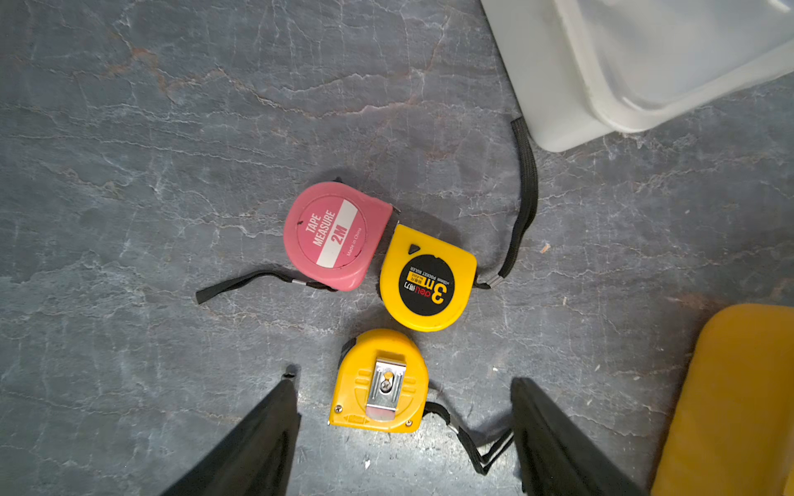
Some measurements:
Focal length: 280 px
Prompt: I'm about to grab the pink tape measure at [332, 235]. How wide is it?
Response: It measures about 56 mm.

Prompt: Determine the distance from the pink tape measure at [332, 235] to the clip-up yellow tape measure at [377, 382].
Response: Approximately 88 mm.

